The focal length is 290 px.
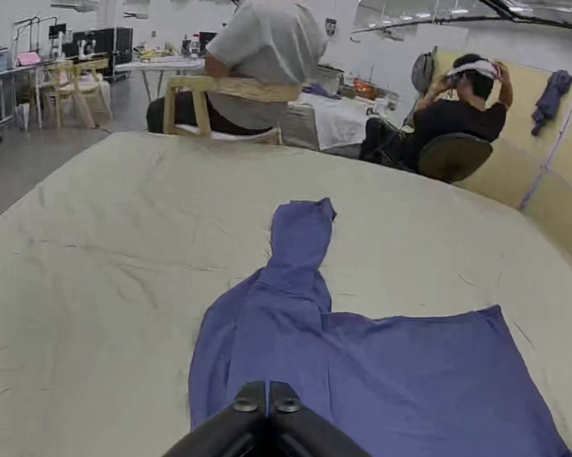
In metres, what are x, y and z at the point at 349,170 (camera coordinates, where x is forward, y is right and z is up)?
(0.958, 0.214, 0.197)

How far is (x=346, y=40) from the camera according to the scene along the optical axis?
213.33 inches

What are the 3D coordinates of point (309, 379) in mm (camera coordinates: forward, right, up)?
(328, 31, -186)

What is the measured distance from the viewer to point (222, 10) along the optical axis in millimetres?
6424

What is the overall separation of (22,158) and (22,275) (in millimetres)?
2356

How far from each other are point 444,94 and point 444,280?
1.211 meters

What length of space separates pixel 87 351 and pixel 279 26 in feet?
3.334

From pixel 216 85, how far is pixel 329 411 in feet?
3.473

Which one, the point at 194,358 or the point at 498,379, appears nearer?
the point at 194,358

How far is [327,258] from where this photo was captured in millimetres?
537

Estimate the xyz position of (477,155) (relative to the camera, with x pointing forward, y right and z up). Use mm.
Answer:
(1306, 1004, 405)

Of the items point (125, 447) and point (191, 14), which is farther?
point (191, 14)

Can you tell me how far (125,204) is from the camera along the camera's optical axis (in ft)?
1.843

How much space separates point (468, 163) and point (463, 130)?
0.778 ft

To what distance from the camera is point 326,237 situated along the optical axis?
0.585m

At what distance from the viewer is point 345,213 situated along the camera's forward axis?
27.38 inches

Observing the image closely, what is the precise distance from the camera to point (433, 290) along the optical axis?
1.693 feet

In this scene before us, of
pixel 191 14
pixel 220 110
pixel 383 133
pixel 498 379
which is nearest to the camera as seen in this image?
pixel 498 379

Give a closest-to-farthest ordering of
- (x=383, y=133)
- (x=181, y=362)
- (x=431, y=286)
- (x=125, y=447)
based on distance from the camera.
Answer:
(x=125, y=447), (x=181, y=362), (x=431, y=286), (x=383, y=133)

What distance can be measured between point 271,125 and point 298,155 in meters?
0.385

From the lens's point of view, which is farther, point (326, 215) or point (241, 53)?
point (241, 53)

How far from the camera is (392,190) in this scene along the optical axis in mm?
889

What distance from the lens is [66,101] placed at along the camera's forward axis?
7.567 ft
